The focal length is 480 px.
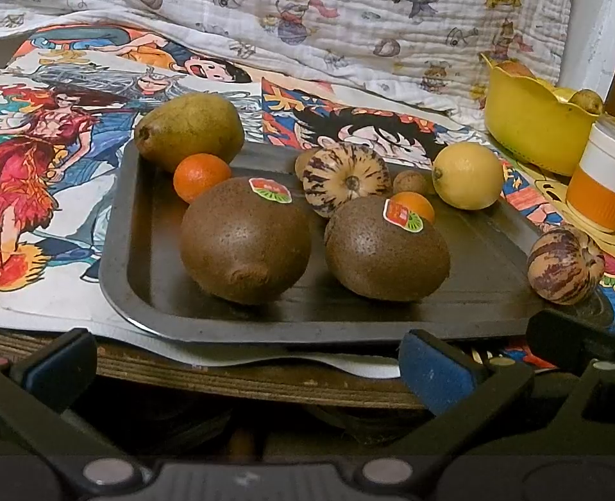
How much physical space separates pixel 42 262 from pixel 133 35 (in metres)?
0.42

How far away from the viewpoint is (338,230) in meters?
0.22

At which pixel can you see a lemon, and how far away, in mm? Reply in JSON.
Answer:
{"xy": [467, 175], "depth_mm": 350}

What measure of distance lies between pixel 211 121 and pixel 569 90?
23.54 inches

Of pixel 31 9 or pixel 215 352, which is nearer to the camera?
pixel 215 352

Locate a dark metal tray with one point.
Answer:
[142,286]

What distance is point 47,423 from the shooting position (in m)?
0.06

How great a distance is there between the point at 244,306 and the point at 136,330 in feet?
0.16

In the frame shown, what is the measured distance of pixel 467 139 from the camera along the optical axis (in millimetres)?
528

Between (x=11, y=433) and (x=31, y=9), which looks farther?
(x=31, y=9)

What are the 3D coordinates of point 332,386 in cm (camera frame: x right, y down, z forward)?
(1.1, 5.8, 19.8)

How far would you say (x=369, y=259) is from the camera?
0.21m

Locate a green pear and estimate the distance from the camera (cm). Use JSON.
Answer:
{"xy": [190, 132], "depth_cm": 26.7}

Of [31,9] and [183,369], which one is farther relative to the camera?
[31,9]

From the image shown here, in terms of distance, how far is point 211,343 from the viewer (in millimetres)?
166

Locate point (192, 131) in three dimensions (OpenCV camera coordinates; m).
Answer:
(-0.067, -0.070, 0.268)

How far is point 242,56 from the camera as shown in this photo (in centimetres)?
54.2

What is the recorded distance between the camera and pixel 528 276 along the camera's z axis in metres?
0.28

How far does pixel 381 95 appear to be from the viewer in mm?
604

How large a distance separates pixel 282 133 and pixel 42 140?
0.20m
